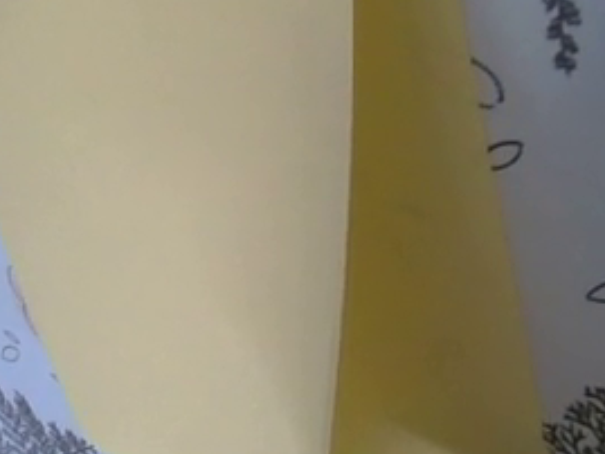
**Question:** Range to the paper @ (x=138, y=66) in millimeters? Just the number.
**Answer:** 108

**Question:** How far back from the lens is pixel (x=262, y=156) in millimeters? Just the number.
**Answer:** 100

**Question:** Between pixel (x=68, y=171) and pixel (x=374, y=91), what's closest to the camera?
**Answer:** pixel (x=374, y=91)

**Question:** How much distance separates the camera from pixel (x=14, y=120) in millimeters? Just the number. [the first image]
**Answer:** 134

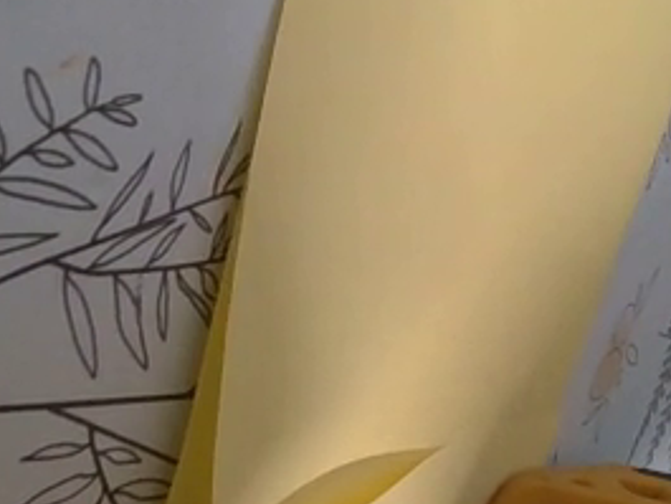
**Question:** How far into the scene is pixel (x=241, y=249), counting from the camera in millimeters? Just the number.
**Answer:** 88

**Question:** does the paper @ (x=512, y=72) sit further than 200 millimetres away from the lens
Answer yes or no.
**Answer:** No

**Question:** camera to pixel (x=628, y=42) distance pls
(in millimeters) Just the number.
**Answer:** 142

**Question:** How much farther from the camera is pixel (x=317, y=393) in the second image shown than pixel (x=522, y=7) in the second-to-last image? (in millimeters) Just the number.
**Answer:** 35

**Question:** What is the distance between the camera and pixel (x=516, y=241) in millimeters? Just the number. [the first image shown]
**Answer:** 82

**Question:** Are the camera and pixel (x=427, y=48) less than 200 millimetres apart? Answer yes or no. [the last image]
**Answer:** Yes

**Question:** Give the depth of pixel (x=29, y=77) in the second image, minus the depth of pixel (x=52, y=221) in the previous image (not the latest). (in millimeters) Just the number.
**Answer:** -76

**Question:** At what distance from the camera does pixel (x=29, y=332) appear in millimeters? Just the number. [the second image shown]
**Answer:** 72

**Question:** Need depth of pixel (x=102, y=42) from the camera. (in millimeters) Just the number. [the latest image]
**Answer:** 68

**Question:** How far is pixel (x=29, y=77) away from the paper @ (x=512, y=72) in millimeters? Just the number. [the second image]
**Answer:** 67

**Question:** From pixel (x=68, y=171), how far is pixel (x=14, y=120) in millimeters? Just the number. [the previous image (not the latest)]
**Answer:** 13

